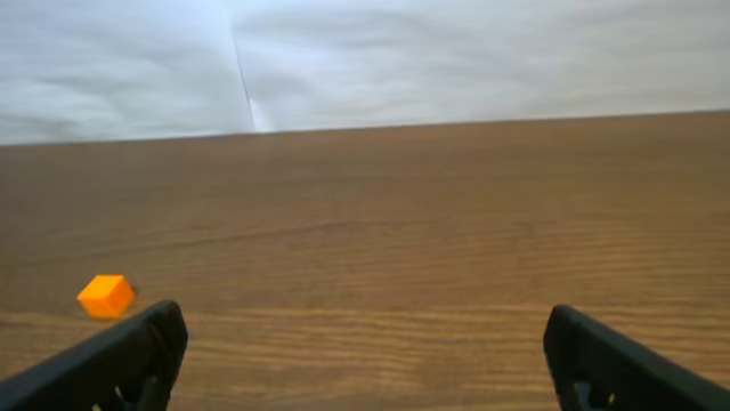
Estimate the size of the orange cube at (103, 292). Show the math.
Physical size ≈ 4.2 cm
Edge pixels: (91, 280), (124, 313)
Apparent size = sqrt((124 - 91)^2 + (313 - 280)^2) = 47 px
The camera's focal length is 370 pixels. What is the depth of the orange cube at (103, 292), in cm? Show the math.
Distance = focal length * physical size / apparent size = 370 * 4.2 / 47 = 33.1 cm
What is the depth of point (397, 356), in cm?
27.8
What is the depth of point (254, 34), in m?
0.559
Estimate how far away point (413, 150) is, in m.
0.554
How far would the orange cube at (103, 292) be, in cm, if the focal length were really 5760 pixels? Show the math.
Distance = focal length * physical size / apparent size = 5760 * 4.2 / 47 = 514.7 cm
